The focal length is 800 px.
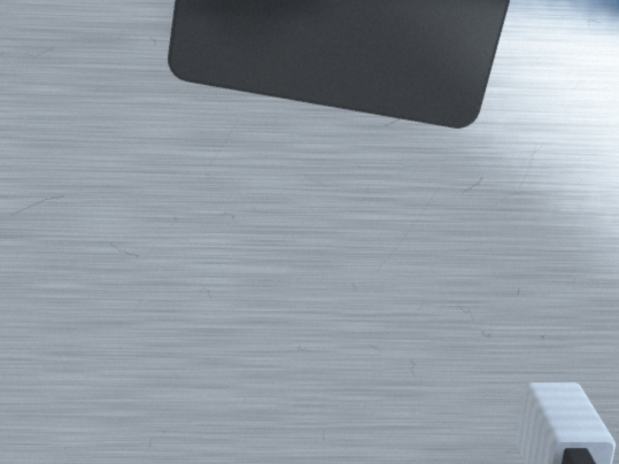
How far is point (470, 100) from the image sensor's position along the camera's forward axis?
0.40 meters

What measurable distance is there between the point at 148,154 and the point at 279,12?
0.328ft

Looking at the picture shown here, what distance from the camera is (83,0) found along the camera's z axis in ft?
1.26

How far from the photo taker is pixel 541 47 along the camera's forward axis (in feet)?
1.33

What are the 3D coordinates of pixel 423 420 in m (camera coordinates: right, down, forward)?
(0.068, 0.113, 0.486)

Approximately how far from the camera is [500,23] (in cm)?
39.1

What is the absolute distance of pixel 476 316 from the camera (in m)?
0.46

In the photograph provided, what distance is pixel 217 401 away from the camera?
0.47 meters

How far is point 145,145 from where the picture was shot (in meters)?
0.41

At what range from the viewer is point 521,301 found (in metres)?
0.46

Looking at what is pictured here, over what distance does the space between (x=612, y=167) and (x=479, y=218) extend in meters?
0.07

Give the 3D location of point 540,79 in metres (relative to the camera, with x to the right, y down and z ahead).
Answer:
(0.118, -0.078, 0.411)

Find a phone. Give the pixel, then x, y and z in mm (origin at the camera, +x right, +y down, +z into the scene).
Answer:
(338,28), at (14, -99, 387)
